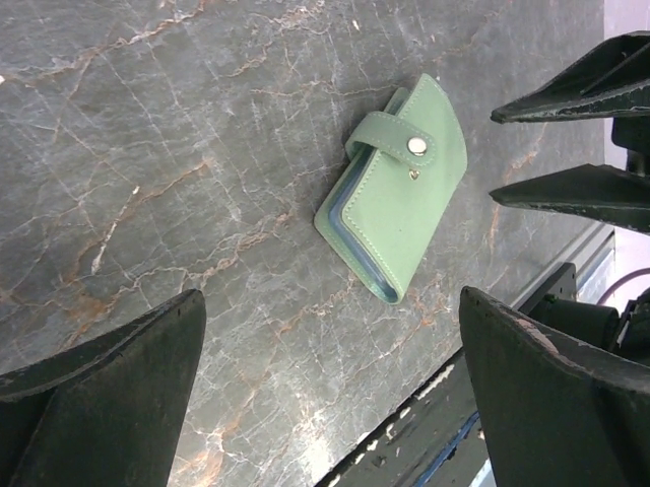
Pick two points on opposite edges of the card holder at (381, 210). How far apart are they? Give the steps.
Physical span ~ 10.9 cm
Edge pixels: (351, 267), (439, 87)
Apparent span = sqrt((439 - 351)**2 + (267 - 87)**2) = 200 px
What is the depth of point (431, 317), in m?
0.297
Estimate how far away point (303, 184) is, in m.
0.208
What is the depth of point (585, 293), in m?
0.535
